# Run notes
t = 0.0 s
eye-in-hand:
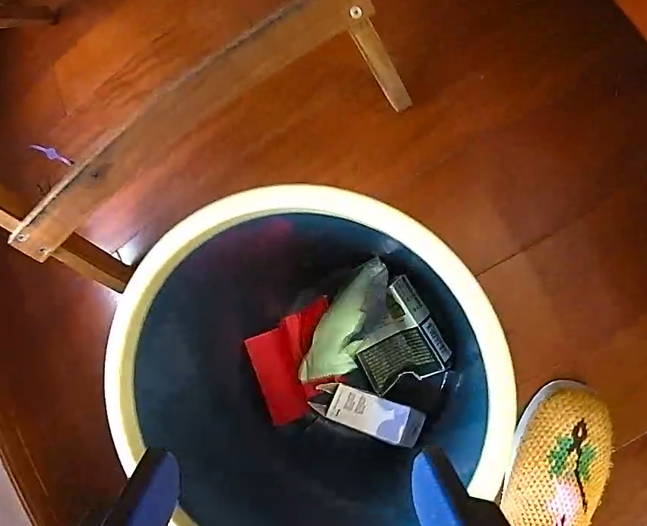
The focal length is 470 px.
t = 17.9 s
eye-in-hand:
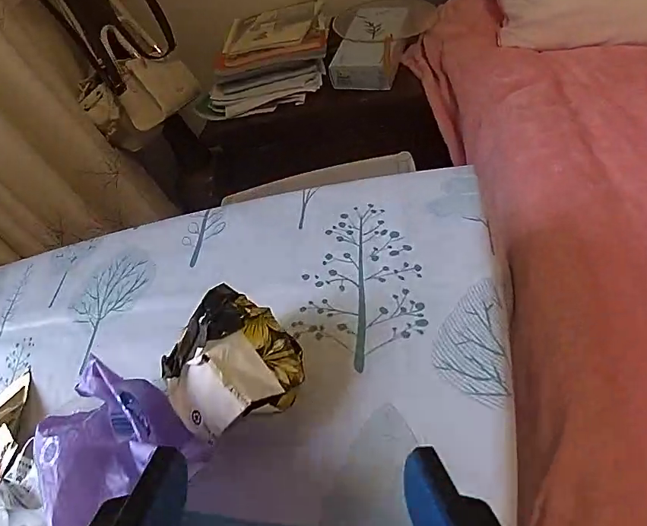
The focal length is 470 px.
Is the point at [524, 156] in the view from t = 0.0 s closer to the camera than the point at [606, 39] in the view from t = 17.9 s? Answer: Yes.
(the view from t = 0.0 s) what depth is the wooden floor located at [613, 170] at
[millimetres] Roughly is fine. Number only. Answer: 409
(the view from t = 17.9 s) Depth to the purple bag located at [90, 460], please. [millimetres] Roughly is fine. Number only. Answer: 205
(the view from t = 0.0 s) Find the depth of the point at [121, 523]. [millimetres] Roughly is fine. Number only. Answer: 74
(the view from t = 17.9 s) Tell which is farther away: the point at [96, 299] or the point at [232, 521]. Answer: point at [96, 299]
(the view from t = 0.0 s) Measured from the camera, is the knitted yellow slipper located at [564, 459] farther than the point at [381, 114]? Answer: No.
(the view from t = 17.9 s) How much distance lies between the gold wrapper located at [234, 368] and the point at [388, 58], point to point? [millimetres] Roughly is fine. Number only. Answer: 694
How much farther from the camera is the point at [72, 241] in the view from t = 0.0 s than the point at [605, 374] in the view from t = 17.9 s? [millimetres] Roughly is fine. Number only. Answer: 120
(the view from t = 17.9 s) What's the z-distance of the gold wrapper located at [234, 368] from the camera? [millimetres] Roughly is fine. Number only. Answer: 226
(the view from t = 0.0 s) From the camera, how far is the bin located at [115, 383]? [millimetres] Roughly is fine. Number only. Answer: 255
